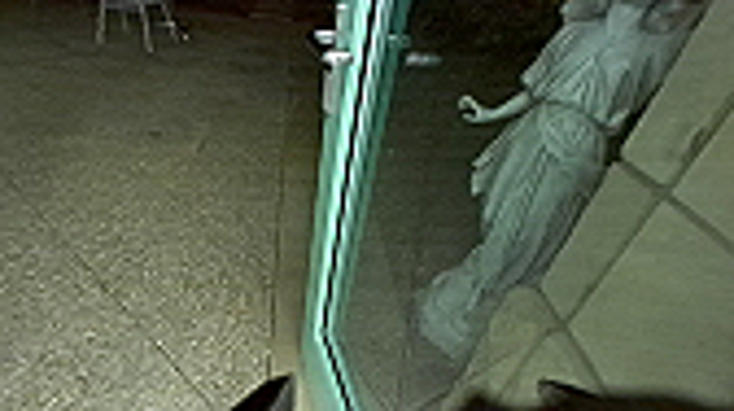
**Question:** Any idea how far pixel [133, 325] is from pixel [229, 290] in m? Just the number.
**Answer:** 0.30

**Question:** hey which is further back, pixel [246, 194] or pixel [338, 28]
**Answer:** pixel [246, 194]

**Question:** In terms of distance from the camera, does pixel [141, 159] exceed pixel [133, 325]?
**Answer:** Yes

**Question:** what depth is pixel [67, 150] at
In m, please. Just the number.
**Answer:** 1.90

